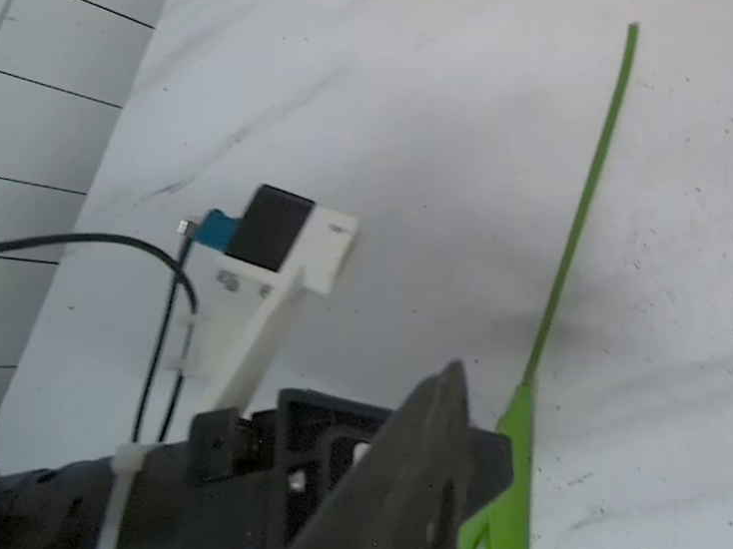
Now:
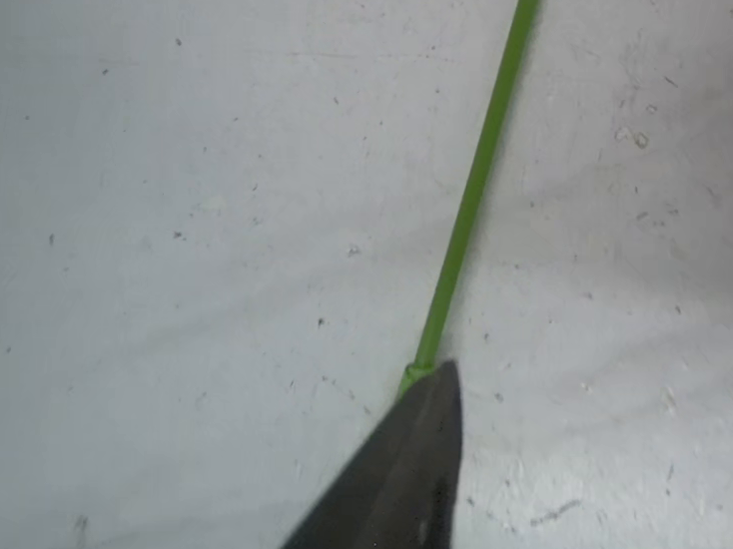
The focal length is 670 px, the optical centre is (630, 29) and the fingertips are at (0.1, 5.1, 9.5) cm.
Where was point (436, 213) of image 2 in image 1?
[537, 301]
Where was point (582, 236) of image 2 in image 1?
[605, 317]
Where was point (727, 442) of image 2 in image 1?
[669, 440]
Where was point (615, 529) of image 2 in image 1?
[610, 490]
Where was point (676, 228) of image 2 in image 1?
[651, 314]
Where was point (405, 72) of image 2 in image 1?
[528, 223]
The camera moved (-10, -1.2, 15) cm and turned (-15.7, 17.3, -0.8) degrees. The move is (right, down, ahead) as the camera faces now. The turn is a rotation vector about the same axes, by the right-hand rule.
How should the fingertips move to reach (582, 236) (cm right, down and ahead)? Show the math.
In image 1: (605, 317)
Lens distortion: small
Corrected for the turn = (605, 317) rotated by (15.7, -17.3, 0.8) degrees = (400, 125)
Shift in x = 400 − 582 = -182 px
Pixels from centre = 400 − 630 = -230 px
Depth = (focal length × move right − pixels from centre × move ahead) ÷ shift = (670 × (-10) − (-230) × 15) ÷ (-182) = (-6700 − (-3450)) ÷ (-182) = -3250 ÷ (-182) = 17.9 cm
Right of the camera ≈ -1.3 cm
Down from the camera ≈ 5.2 cm
From the fingertips = (right, down, depth) − fingertips = (-1.3, 5.2, 17.9) − (0.1, 5.1, 9.5) = (-1.4, 0.1, 8.4) cm
Would the fingertips close on that exact spot? no
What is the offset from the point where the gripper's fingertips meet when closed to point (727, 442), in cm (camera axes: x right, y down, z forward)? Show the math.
In image 1: (669, 440)
Lens distortion: small
Corrected for the turn = (669, 440) rotated by (15.7, -17.3, 0.8) degrees = (465, 225)
Shift in x = 465 − 727 = -262 px
Pixels from centre = 465 − 630 = -165 px
Depth = (focal length × move right − pixels from centre × move ahead) ÷ shift = (670 × (-10) − (-165) × 15) ÷ (-262) = (-6700 − (-2475)) ÷ (-262) = -4225 ÷ (-262) = 16.1 cm
Right of the camera ≈ 2.3 cm
Down from the camera ≈ 9.3 cm
From the fingertips = (right, down, depth) − fingertips = (2.3, 9.3, 16.1) − (0.1, 5.1, 9.5) = (2.2, 4.2, 6.6) cm
Would the fingertips close on that exact spot? no
